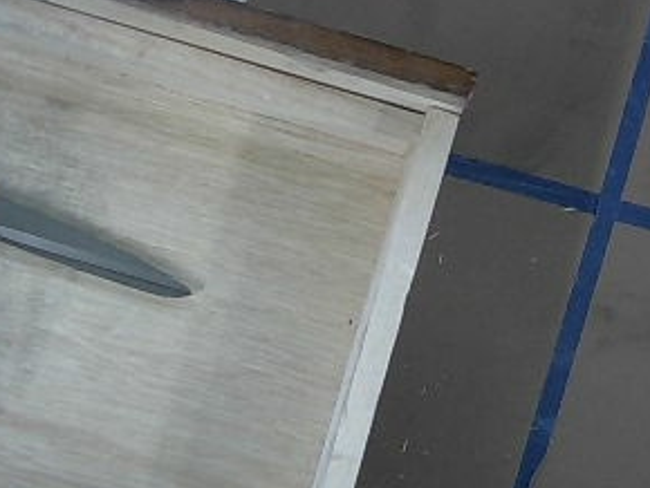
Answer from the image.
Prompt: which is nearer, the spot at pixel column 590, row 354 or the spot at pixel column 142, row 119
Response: Going with the spot at pixel column 142, row 119.

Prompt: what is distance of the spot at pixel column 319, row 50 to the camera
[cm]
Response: 29.3 centimeters or so.

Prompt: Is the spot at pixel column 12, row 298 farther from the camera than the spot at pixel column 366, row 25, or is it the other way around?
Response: I'd go with the spot at pixel column 366, row 25.

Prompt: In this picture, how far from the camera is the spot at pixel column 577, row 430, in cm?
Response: The camera is 47.9 centimeters from the spot at pixel column 577, row 430.

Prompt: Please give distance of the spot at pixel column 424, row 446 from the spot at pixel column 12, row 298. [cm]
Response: 21.0 centimeters or so.

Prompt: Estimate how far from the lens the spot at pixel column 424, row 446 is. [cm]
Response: Depth: 48.1 centimeters.

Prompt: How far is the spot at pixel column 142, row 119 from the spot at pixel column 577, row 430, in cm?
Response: About 25.1 centimeters.

